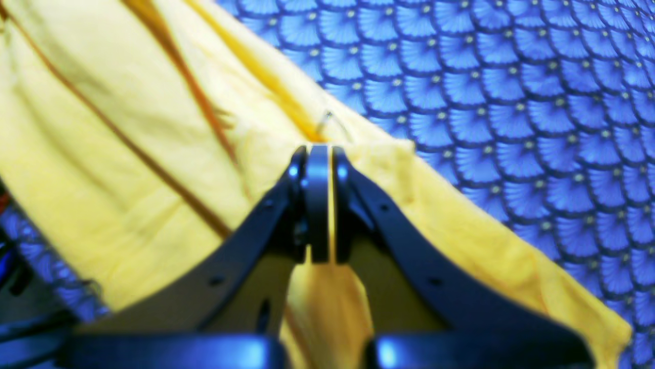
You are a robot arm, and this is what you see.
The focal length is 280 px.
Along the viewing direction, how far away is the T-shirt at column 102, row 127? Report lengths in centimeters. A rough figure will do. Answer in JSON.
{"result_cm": 18}
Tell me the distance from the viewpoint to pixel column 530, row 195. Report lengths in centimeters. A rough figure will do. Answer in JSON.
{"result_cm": 18}
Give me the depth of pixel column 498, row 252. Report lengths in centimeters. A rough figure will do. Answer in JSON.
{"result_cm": 15}
